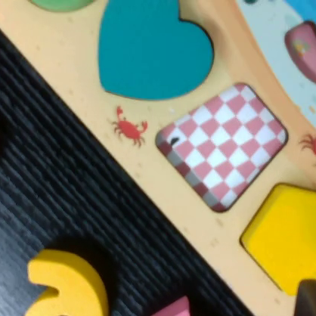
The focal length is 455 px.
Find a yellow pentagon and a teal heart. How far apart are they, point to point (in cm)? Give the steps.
Yellow pentagon: at (302, 234), depth ≈ 14.4 cm
Teal heart: at (151, 50), depth ≈ 13.6 cm
Offset across the image ≈ 7.3 cm
Depth offset = 14.4 - 13.6 = 0.8 cm
Total distance = √(offset across the image² + depth offset²) = √(7.3² + 0.8²) = 7.3 cm
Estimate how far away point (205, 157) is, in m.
0.149
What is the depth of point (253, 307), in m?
0.159
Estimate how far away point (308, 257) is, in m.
0.145
